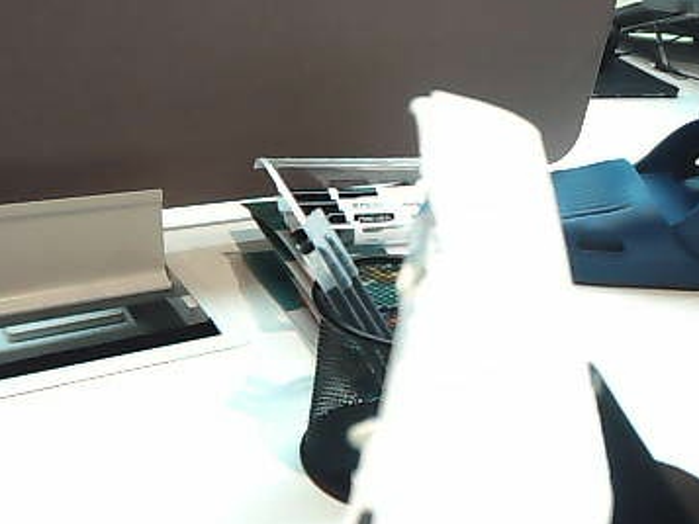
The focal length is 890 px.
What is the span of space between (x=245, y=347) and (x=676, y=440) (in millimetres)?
265

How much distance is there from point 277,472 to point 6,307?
0.216 meters

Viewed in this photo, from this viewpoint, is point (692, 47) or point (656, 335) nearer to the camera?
point (656, 335)

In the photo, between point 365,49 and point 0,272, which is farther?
point 365,49

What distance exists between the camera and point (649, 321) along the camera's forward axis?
0.633 m

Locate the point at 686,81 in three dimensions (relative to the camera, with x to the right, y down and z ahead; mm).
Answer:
(493, -267, 1263)

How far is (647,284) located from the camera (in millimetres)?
678

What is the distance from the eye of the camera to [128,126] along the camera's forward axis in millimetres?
609

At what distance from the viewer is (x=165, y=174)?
0.642m

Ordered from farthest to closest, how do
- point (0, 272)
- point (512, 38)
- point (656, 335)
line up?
point (512, 38)
point (656, 335)
point (0, 272)

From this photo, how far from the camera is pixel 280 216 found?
62.5cm

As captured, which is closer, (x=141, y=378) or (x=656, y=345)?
(x=141, y=378)

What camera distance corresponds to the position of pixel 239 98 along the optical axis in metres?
0.639

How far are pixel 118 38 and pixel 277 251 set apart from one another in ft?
0.542

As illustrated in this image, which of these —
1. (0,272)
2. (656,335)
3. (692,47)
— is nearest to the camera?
(0,272)

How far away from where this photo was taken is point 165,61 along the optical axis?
1.964 ft

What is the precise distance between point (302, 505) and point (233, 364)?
0.396 feet

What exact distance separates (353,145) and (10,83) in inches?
9.98

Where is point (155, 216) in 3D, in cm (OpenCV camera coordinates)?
(-12.8, -3.1, 61.1)

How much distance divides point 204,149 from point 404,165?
14.2 centimetres

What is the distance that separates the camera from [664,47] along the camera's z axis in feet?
4.470

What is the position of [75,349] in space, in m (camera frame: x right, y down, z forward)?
(-0.156, 0.050, 0.533)

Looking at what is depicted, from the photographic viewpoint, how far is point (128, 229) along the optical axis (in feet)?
1.983
